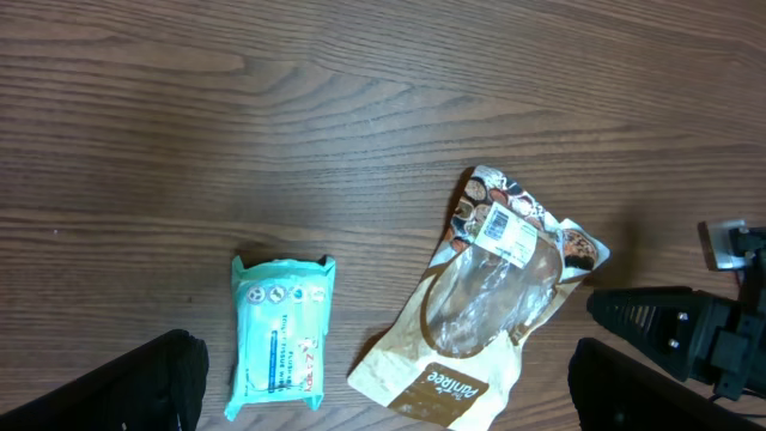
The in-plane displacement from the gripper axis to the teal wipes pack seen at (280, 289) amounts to 7.8 cm left and 10.5 cm down.
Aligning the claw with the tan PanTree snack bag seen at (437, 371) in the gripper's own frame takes 4.5 cm right and 19.1 cm down.
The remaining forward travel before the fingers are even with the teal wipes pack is 16.7 cm.
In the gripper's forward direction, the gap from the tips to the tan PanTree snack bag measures 16.8 cm.
